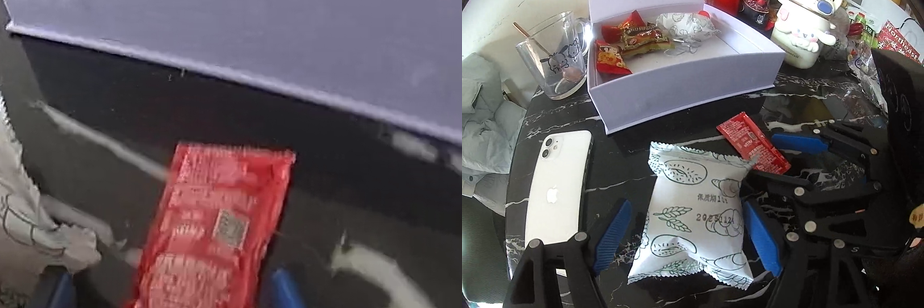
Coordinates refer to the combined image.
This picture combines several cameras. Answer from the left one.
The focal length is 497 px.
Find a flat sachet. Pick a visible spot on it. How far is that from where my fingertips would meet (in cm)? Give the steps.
Where the fingertips would meet: at (176, 284), depth: about 12.9 cm
Flat sachet: at (201, 276), depth: about 13.0 cm
Forward = object depth - fingertip depth = 13.0 - 12.9 = 0.1 cm
Right of the fingertips: about 0.7 cm
Down from the fingertips: about -0.2 cm
Total distance = sqrt(forward^2 + right^2 + down^2) = sqrt(0.1^2 + 0.7^2 + (-0.2)^2) = 0.7 cm
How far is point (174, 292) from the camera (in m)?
0.128
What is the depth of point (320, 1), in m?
0.139
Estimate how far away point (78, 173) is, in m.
0.164
